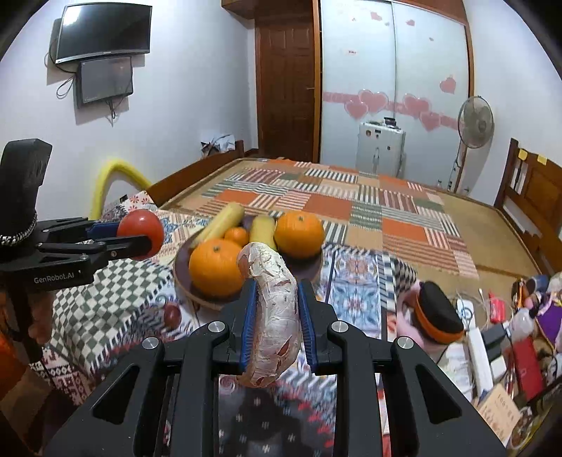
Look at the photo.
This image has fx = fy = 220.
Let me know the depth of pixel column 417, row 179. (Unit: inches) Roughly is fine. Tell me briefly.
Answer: The depth of pixel column 417, row 179 is 68 in.
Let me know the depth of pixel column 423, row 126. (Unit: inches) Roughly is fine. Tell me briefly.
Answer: The depth of pixel column 423, row 126 is 57 in.
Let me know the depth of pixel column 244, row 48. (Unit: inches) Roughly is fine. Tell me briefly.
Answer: The depth of pixel column 244, row 48 is 80 in.
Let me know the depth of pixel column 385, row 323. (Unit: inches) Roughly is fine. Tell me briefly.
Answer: The depth of pixel column 385, row 323 is 8 in.
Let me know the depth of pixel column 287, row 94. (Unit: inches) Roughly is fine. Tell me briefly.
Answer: The depth of pixel column 287, row 94 is 91 in.
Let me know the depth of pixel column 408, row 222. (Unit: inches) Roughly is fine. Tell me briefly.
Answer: The depth of pixel column 408, row 222 is 29 in.
